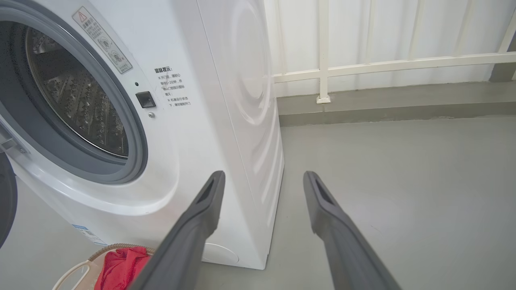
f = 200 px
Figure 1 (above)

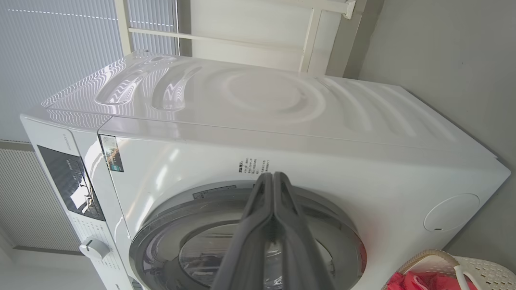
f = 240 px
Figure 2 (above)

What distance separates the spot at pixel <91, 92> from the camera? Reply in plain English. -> Maybe 46.4cm.
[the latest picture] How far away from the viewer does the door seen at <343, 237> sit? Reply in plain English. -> About 39.9cm from the camera.
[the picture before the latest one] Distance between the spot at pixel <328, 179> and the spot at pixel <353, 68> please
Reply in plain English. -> roughly 65.1cm
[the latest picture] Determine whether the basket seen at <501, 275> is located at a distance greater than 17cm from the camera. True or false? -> true
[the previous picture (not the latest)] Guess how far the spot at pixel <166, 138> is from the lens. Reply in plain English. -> Approximately 30.6cm.
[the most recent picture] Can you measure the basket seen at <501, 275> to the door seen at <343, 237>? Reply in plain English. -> About 26.1cm apart.
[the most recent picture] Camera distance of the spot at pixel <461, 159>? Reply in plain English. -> Around 39.8cm.
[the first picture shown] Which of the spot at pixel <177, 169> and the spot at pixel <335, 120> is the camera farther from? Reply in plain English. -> That's the spot at pixel <335, 120>.
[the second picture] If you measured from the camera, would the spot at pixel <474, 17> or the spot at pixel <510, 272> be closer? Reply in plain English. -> The spot at pixel <510, 272>.
